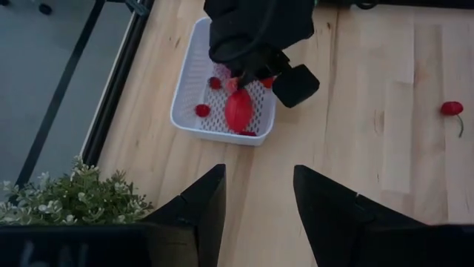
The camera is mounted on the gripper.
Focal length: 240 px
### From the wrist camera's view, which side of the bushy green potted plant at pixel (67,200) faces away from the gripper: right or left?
left

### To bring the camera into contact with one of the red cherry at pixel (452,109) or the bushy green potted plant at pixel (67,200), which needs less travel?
the bushy green potted plant

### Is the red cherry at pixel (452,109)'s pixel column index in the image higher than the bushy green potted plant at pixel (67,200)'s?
yes

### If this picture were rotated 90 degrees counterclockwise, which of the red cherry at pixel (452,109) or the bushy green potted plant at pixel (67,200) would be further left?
the red cherry

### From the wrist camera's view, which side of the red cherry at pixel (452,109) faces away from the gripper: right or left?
right

